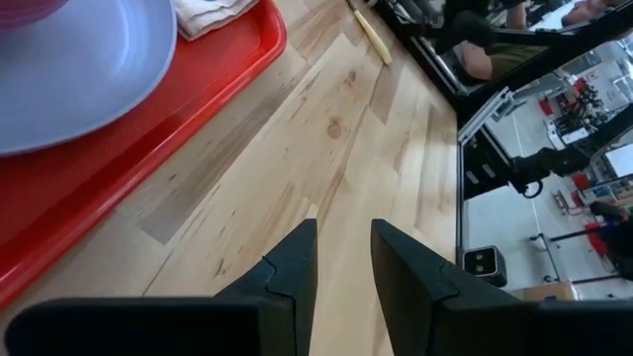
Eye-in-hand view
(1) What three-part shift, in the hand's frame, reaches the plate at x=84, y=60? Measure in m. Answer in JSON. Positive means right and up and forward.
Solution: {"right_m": -0.160, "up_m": 0.058, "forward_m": 0.119}
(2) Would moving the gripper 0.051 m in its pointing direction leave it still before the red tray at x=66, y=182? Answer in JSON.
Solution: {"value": true}
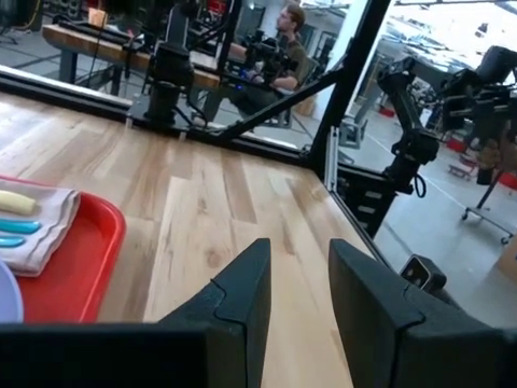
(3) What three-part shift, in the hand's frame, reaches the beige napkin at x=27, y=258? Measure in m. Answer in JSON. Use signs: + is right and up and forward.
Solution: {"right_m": -0.218, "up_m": -0.092, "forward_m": 0.159}
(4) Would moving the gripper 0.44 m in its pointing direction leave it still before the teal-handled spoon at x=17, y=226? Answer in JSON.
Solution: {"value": false}
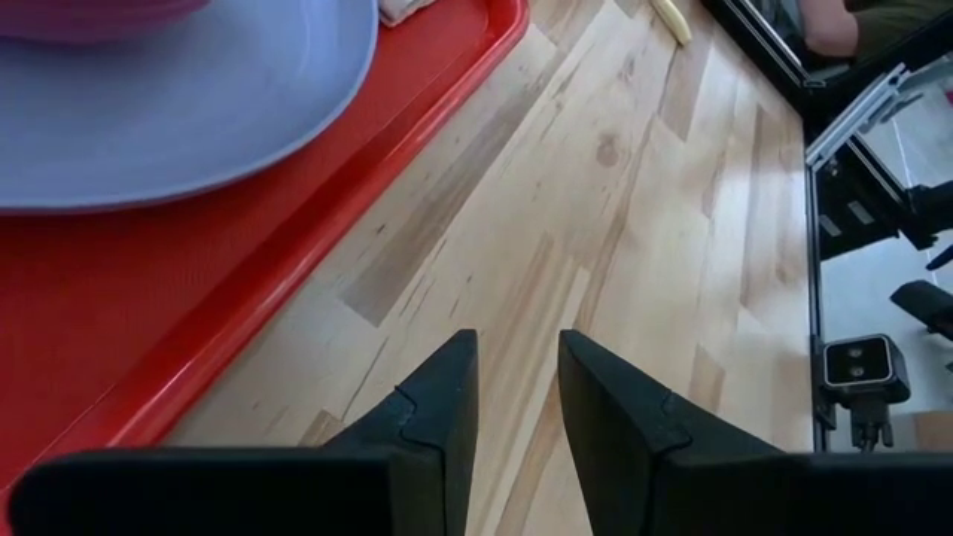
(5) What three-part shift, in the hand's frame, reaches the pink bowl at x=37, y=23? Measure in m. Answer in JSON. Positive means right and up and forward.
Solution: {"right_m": -0.134, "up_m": 0.075, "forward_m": 0.053}
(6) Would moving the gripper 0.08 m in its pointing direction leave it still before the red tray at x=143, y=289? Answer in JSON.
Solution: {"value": false}
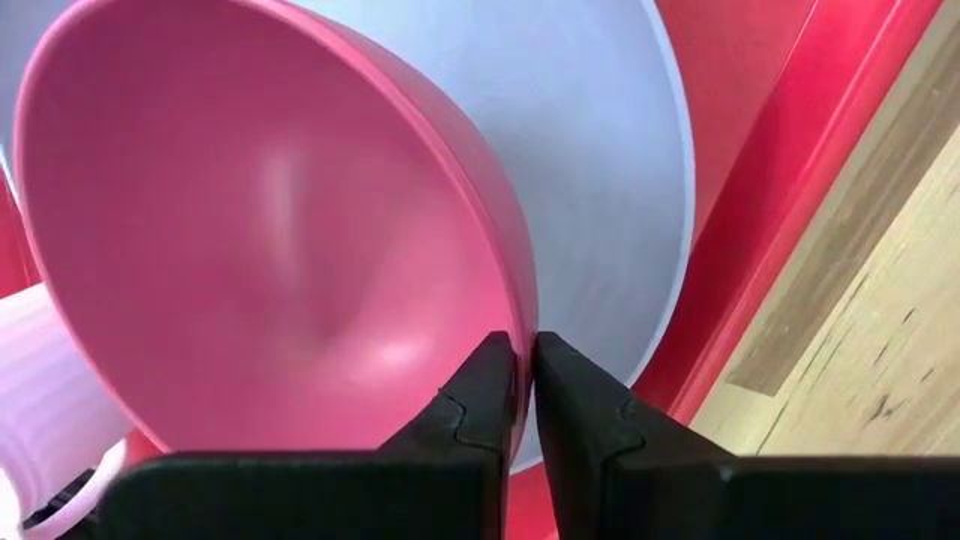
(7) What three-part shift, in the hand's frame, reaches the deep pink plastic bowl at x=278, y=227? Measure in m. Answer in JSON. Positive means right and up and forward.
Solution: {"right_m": -0.075, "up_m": 0.017, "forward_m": 0.051}
